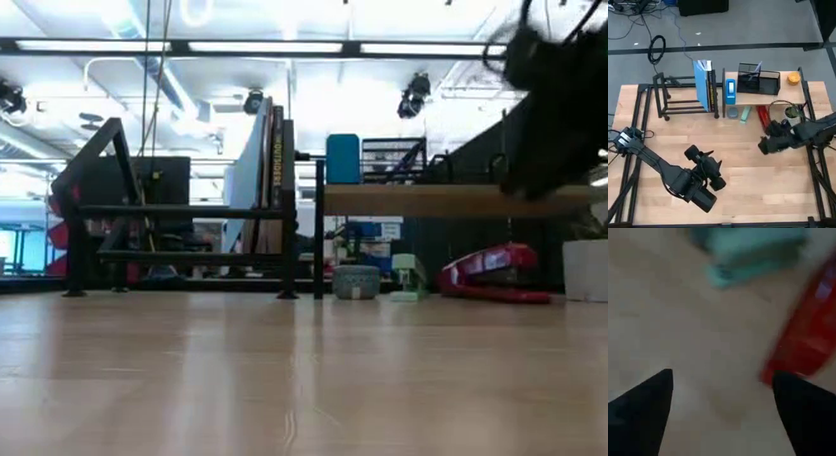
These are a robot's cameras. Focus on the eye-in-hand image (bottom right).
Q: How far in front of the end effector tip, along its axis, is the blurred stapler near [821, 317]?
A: roughly 0.055 metres
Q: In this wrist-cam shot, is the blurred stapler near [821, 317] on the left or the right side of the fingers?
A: right
